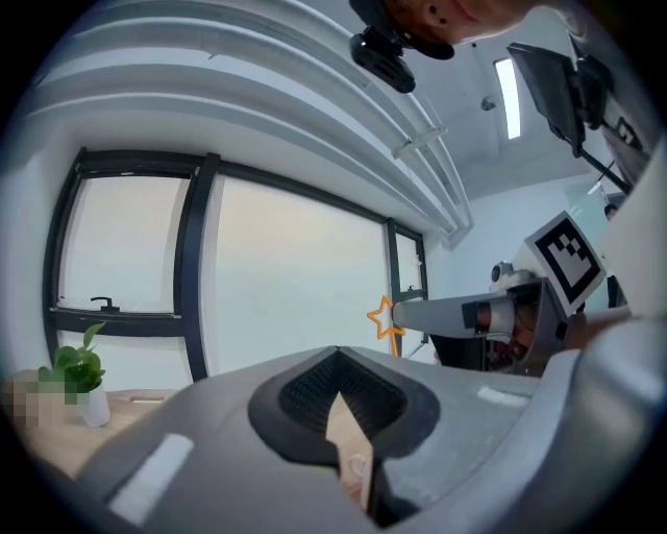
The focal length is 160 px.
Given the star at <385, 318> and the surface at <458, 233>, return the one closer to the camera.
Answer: star at <385, 318>
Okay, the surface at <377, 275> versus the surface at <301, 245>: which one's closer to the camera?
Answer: surface at <301, 245>
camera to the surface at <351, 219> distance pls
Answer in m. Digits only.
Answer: 1.33
